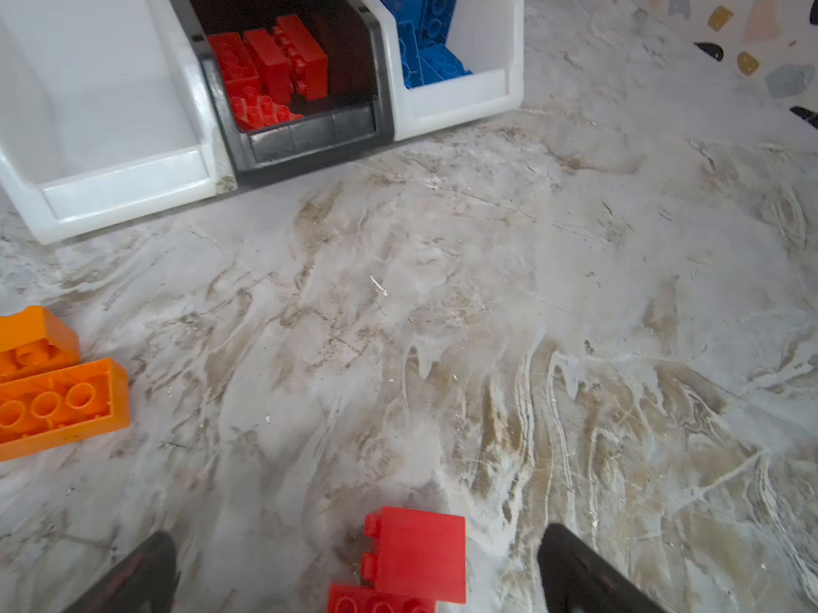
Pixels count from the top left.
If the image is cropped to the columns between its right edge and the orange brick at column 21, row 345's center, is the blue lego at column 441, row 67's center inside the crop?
yes
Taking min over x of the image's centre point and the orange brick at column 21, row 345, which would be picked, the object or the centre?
the object
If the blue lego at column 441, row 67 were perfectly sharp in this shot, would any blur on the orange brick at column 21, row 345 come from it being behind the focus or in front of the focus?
in front of the focus
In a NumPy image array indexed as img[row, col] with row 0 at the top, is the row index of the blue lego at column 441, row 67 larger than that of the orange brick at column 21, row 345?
no
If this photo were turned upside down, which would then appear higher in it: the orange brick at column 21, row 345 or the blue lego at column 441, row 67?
the orange brick
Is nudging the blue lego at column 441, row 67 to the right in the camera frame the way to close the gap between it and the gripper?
no
